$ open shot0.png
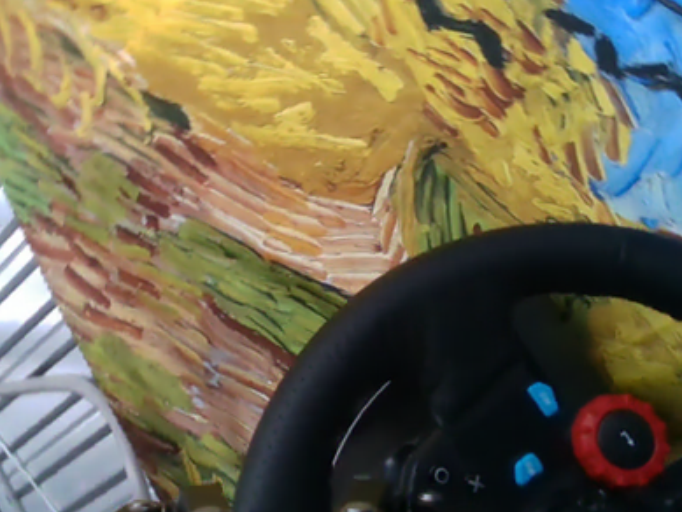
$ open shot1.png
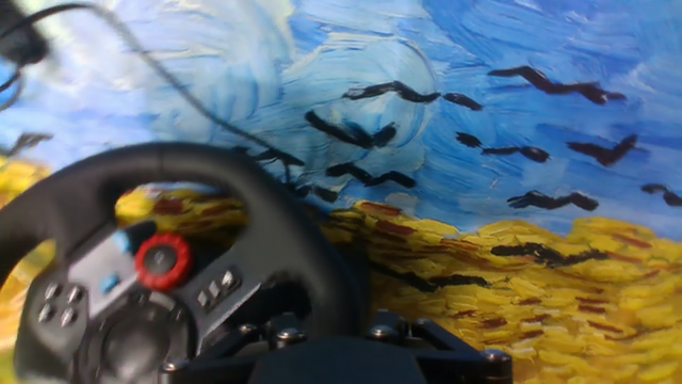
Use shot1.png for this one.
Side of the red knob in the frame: left.
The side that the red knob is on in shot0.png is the right.
